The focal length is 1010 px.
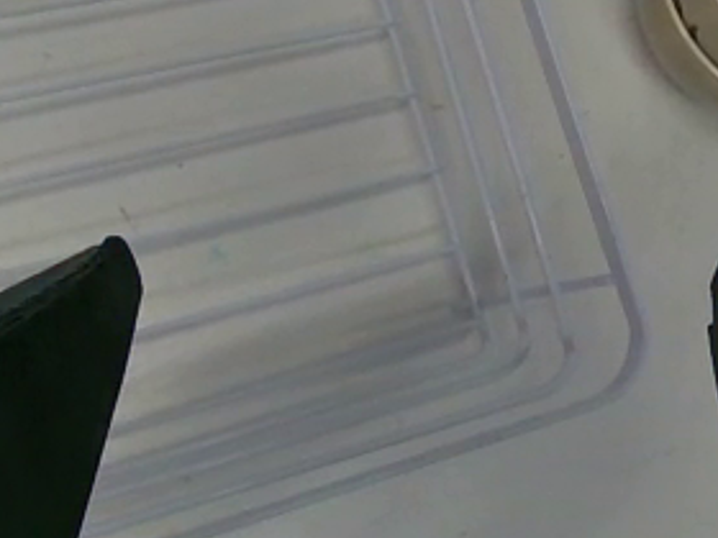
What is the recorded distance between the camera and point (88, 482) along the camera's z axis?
14.2 cm

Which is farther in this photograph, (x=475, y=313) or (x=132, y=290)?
(x=475, y=313)

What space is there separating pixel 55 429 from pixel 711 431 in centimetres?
33.6

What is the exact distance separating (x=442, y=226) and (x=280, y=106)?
79 millimetres

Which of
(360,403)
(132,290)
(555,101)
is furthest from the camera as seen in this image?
(555,101)

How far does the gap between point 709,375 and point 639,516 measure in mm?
64

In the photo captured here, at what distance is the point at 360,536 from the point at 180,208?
138 millimetres

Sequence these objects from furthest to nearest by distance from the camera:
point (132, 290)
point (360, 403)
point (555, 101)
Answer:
point (555, 101) > point (360, 403) > point (132, 290)

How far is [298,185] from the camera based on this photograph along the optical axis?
391 millimetres

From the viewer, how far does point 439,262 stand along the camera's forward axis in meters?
0.397

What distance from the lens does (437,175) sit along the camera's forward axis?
1.314 feet

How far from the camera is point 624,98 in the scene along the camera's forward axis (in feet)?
1.369

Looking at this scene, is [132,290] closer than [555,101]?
Yes

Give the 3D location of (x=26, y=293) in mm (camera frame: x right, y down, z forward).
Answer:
(-40, 3, 129)

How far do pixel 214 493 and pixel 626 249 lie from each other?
187 mm

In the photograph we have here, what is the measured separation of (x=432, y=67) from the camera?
405 millimetres

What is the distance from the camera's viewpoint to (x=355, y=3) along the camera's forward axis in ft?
1.319

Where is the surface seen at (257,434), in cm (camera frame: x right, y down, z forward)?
(-3.6, 5.9, 37.9)

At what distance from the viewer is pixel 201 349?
1.244 feet

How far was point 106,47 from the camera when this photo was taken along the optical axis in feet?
1.262

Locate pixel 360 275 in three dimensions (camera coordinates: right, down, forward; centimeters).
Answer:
(0.1, 0.2, 39.1)

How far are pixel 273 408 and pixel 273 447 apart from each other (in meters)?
0.014

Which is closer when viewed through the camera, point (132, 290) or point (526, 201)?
point (132, 290)
